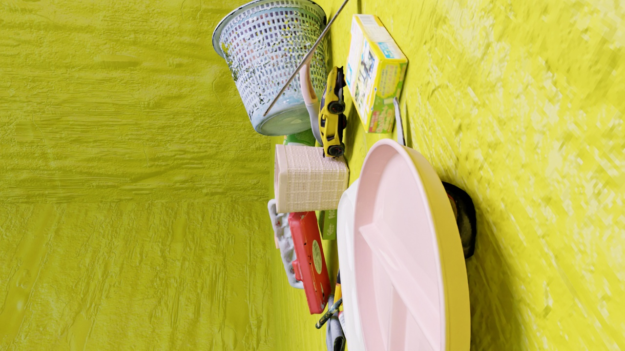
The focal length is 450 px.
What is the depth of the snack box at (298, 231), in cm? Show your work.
Endpoints: (274, 235), (320, 234)
True span ≈ 10.7 cm
Span in the image = √((320 − 274)² + (235 − 234)²) = 46 px
Depth = focal length × true span / span in the image = 450 × 10.7 / 46 = 104.7 cm
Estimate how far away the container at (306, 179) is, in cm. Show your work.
Endpoints: (274, 178), (348, 178)
True span ≈ 12.1 cm
Span in the image = 348 − 274 = 74 px
Depth = focal length × true span / span in the image = 450 × 12.1 / 74 = 73.6 cm
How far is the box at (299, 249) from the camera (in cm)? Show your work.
Endpoints: (272, 199), (320, 313)
True span ≈ 22.5 cm
Span in the image = √((320 − 272)² + (313 − 199)²) = 124 px
Depth = focal length × true span / span in the image = 450 × 22.5 / 124 = 81.7 cm
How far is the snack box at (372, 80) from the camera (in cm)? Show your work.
Endpoints: (380, 21), (366, 131)
True span ≈ 12.7 cm
Span in the image = √((380 − 366)² + (131 − 21)²) = 111 px
Depth = focal length × true span / span in the image = 450 × 12.7 / 111 = 51.5 cm
